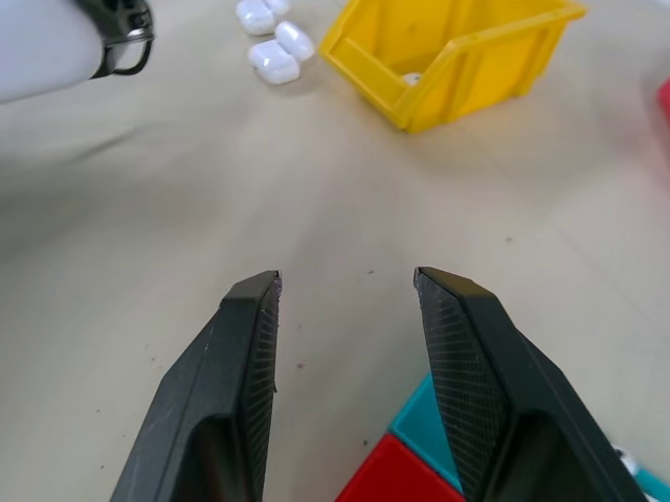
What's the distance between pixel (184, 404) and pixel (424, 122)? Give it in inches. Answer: 12 in
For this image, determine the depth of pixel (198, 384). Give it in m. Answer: 0.06 m
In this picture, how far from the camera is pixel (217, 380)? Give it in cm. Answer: 6 cm
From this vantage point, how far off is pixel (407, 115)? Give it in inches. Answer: 12 in
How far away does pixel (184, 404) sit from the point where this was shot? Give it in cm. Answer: 6 cm
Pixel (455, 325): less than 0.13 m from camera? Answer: yes
